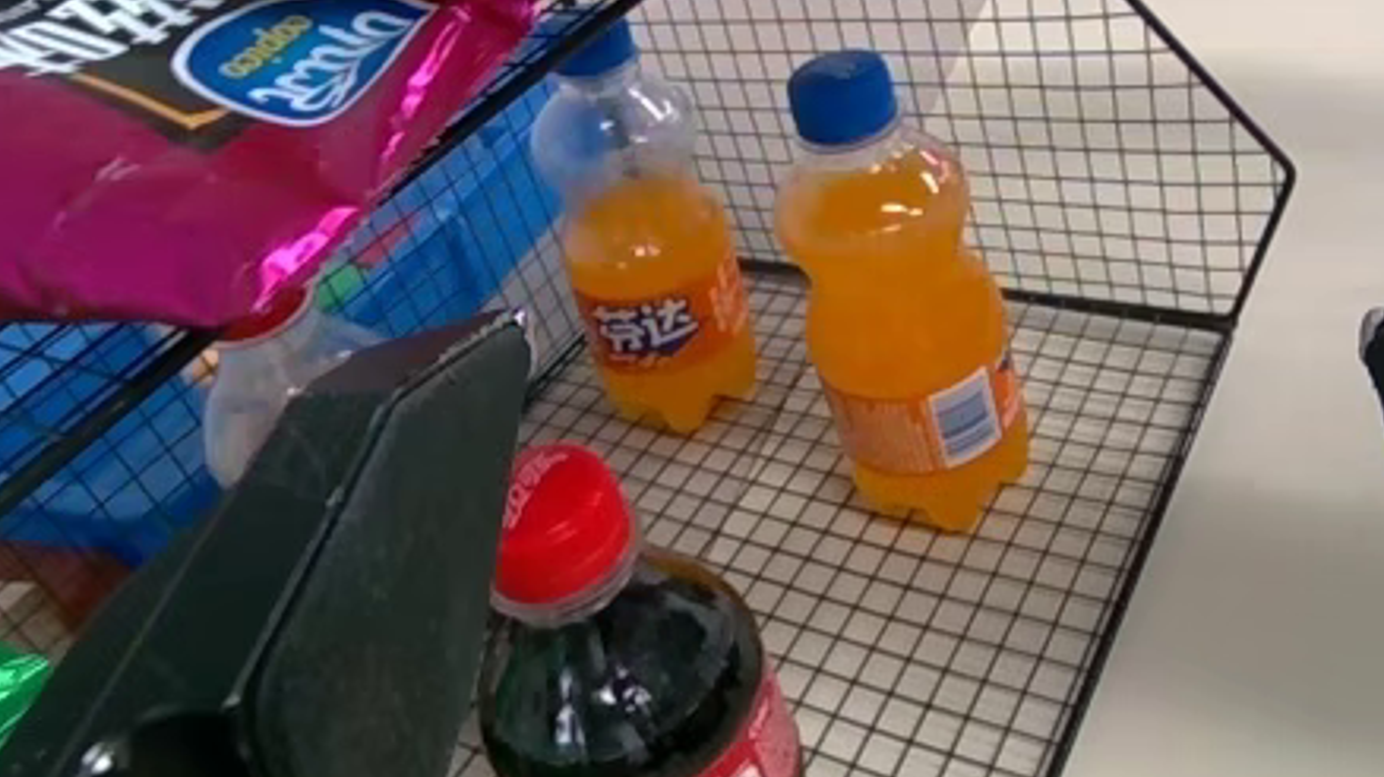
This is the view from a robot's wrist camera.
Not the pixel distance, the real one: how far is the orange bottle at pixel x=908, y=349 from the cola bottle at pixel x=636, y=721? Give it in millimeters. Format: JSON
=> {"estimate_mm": 142}
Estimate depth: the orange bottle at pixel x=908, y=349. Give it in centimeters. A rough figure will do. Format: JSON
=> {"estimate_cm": 35}
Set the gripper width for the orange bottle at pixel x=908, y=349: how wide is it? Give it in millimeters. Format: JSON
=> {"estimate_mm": 55}
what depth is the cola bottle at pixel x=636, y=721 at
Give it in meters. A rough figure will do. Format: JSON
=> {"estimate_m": 0.24}
